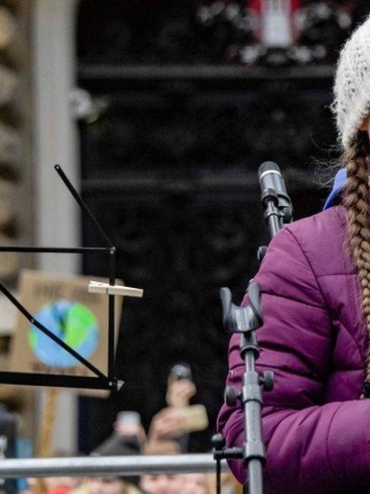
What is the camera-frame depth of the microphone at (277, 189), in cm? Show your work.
Opposite edges: (267, 161), (281, 225)
Actual size across the line of sight ≈ 11.8 cm
Size in the image = sqrt((281 - 267)^2 + (225 - 161)^2) = 66 px
Focal length ≈ 4020 px
Depth = focal length * actual size / size in the image = 4020 * 11.8 / 66 = 718.7 cm
